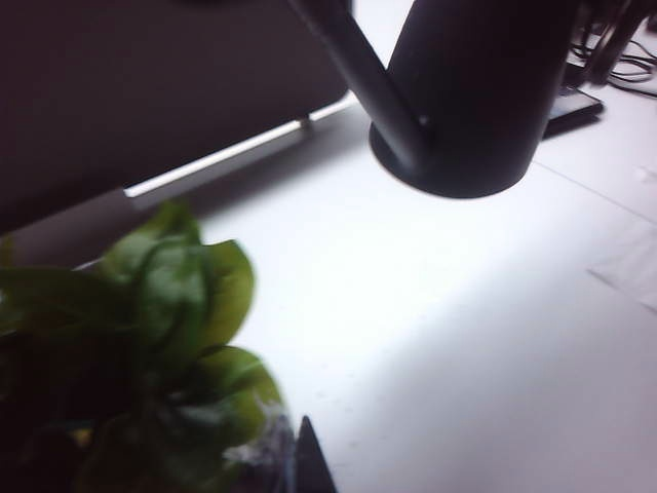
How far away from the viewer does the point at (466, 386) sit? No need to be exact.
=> The range from the camera to the point at (466, 386) is 452 millimetres.
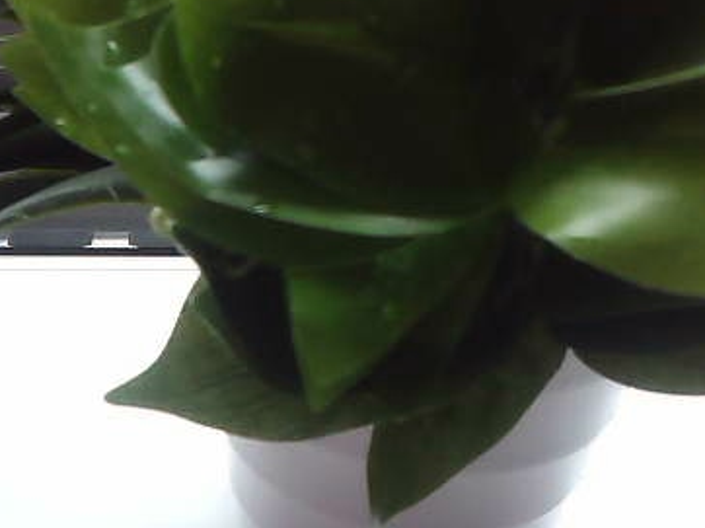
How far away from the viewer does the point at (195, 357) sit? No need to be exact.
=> The range from the camera to the point at (195, 357) is 177 millimetres.
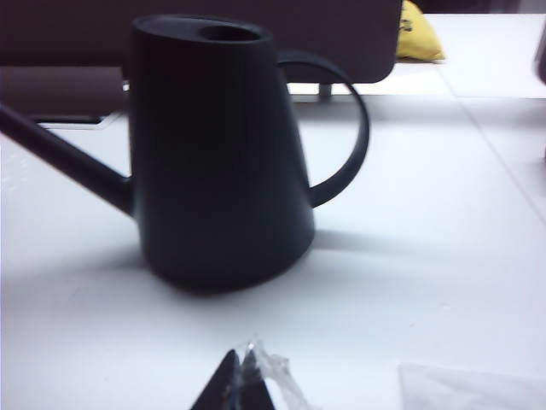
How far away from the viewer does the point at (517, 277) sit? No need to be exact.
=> The range from the camera to the point at (517, 277) is 292 millimetres.
